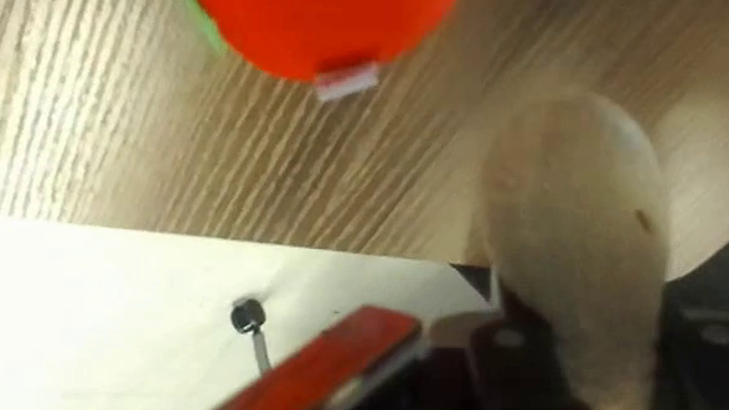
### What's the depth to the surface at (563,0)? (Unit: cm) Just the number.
22.2

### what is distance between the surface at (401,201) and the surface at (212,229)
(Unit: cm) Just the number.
5.6

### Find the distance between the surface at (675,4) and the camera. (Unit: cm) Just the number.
23.0

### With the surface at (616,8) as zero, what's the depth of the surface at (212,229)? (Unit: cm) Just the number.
4.1

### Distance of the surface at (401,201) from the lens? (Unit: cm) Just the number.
27.6

